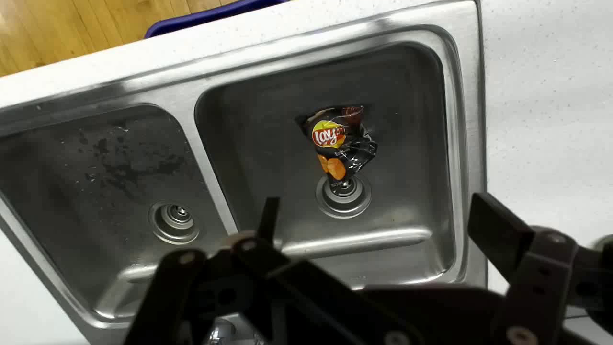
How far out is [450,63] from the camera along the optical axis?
0.454 metres

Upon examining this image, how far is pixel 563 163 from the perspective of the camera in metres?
0.507

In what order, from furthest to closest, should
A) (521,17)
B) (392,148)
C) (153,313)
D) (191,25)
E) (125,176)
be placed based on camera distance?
1. (191,25)
2. (125,176)
3. (392,148)
4. (521,17)
5. (153,313)

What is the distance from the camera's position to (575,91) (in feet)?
1.506

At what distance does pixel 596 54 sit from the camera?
1.433 feet

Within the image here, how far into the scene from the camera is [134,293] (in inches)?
31.73

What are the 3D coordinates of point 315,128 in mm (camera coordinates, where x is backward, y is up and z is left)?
(-611, 71, -11)

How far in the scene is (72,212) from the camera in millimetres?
733

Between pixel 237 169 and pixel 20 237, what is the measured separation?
1.352 feet

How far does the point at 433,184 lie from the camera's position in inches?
25.05

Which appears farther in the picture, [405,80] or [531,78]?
[405,80]

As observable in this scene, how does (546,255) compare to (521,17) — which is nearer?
(546,255)

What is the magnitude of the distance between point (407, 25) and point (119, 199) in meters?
0.659

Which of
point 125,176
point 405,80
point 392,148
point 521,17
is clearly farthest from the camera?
point 125,176

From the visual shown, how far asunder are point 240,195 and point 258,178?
0.069 m

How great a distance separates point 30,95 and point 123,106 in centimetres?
13.3

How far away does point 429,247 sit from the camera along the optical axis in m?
0.687

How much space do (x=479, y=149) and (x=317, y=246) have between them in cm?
38.8

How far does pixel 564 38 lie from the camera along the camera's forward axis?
430mm

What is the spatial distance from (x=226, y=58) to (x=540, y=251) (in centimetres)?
44.1

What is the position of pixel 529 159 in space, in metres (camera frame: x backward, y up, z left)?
(-0.507, 0.013, -0.319)

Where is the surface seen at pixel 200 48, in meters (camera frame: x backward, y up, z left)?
(-0.464, 0.160, 0.145)
